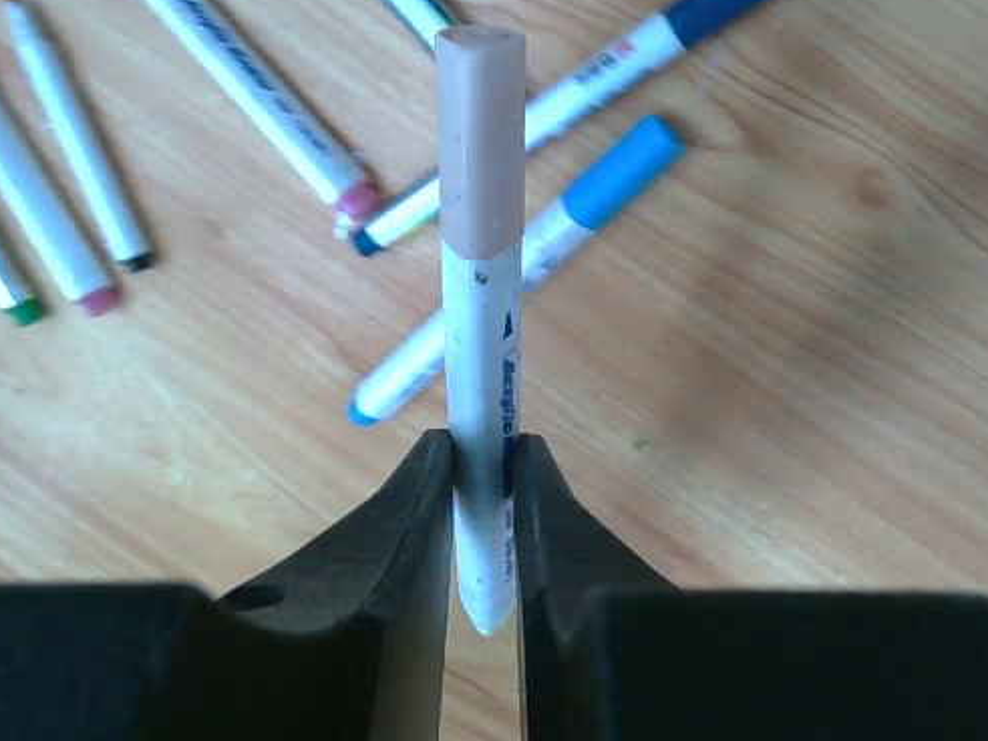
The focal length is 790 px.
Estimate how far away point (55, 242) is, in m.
0.246
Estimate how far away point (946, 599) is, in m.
0.034
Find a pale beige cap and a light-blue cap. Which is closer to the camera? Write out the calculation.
Pale beige cap: at (477, 59), depth ~ 9.9 cm
Light-blue cap: at (652, 145), depth ~ 18.3 cm
Compare the depths: 9.9 < 18.3
Closer: pale beige cap
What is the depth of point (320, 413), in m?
0.250
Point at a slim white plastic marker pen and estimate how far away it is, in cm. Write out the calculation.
Location: (39, 59)
Edge pixels: (13, 0), (139, 270)
Apparent span = sqrt((139 - 13)**2 + (270 - 0)**2) = 298 px
Actual span ~ 8.4 cm
Depth = focal length * actual span / apparent span = 790 * 8.4 / 298 = 22.3 cm
